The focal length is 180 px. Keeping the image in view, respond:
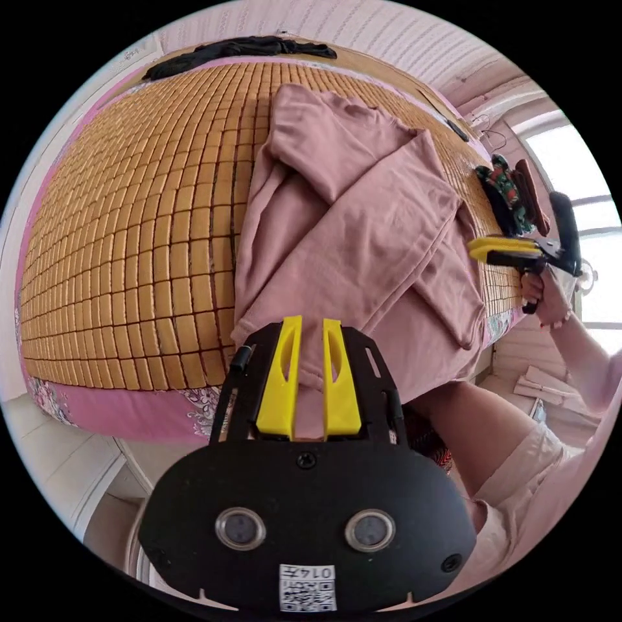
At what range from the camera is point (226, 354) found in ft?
0.55

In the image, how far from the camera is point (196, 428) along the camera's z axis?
16.1 cm

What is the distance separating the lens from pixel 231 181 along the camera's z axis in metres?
0.17

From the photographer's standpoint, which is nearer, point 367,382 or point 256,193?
point 367,382

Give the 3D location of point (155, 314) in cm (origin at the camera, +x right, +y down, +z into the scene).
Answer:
(-16.2, -0.3, 14.4)

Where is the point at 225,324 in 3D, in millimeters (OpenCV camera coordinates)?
(-87, 7, 167)

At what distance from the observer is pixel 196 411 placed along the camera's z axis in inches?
6.25

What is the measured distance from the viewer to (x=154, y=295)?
143 millimetres

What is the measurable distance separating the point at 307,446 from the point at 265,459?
0.046 feet

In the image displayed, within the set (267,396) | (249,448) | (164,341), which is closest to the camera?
(249,448)

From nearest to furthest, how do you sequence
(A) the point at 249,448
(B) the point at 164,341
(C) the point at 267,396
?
(A) the point at 249,448
(C) the point at 267,396
(B) the point at 164,341

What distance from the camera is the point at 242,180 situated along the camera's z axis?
0.17 metres

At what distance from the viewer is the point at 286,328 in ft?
0.35

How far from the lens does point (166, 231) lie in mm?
144

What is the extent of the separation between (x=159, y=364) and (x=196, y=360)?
0.151 ft

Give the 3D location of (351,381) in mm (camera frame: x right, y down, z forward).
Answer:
(17, 29, 78)

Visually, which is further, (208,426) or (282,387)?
(208,426)

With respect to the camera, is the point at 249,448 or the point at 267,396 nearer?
the point at 249,448

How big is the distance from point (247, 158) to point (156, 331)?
0.23 metres

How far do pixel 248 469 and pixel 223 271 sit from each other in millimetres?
170

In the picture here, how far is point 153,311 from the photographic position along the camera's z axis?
14.3 centimetres

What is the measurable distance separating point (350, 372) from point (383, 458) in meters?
0.04
